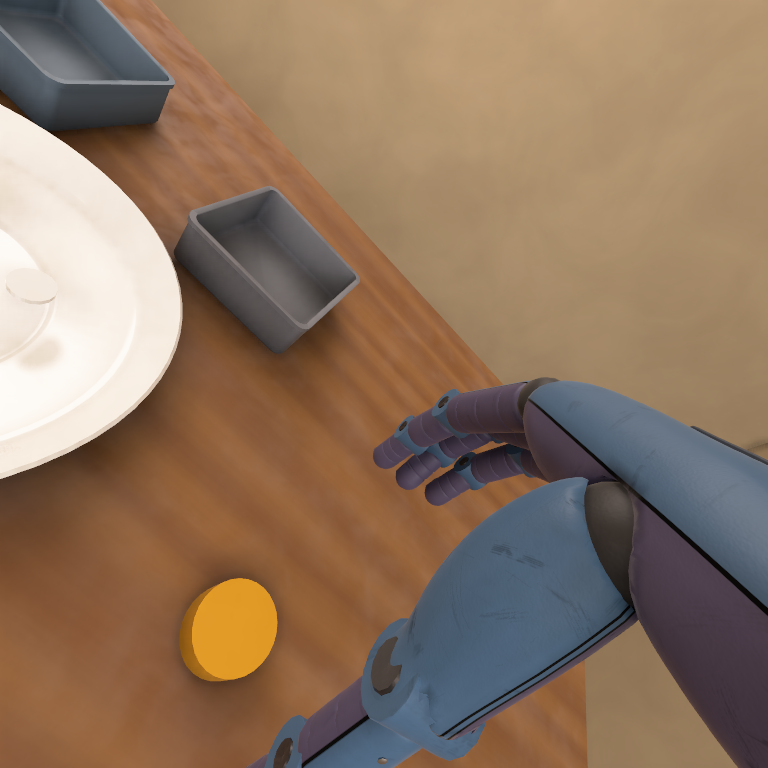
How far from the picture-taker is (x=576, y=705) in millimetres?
404

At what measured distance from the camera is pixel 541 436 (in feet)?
0.36

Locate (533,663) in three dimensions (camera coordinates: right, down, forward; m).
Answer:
(0.027, 0.051, 0.077)

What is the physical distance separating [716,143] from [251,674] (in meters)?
1.82

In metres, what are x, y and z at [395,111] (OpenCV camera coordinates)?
(0.043, -1.017, 1.596)

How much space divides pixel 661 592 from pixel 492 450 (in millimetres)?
143

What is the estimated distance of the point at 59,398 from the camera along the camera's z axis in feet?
0.76

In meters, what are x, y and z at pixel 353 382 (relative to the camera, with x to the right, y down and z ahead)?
(-0.030, -0.001, 0.420)

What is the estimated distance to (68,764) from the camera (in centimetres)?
18.1

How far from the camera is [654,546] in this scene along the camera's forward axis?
0.07 meters

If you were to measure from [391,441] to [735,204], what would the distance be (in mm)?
1773

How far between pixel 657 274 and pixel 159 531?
6.030 ft

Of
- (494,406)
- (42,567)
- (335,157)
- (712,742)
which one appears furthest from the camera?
(335,157)

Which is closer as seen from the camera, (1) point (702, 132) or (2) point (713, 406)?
(1) point (702, 132)

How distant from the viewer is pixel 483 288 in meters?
1.85

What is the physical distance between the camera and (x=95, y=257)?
0.947ft

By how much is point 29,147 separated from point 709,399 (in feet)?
7.18

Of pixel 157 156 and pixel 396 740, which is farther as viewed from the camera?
pixel 157 156

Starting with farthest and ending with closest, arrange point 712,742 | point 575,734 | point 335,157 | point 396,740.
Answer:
1. point 335,157
2. point 712,742
3. point 575,734
4. point 396,740

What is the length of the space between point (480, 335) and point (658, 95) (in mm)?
1015

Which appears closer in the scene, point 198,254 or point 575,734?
point 198,254

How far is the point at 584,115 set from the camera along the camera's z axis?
1.42m

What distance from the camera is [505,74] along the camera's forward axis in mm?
1428
